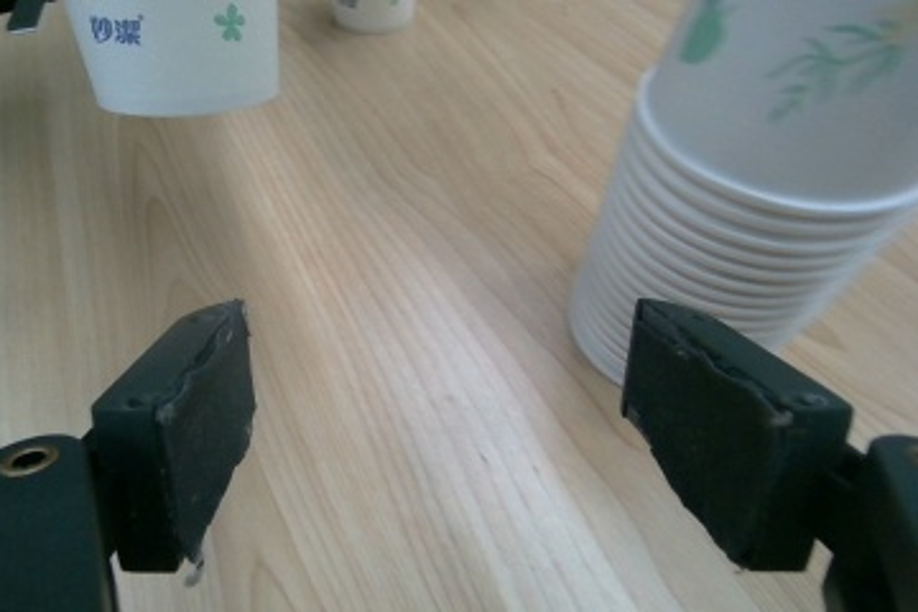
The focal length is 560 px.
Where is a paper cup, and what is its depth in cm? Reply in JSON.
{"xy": [179, 54], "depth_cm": 14.1}
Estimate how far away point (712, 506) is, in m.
0.077
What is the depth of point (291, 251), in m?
0.251
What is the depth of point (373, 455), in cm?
19.3
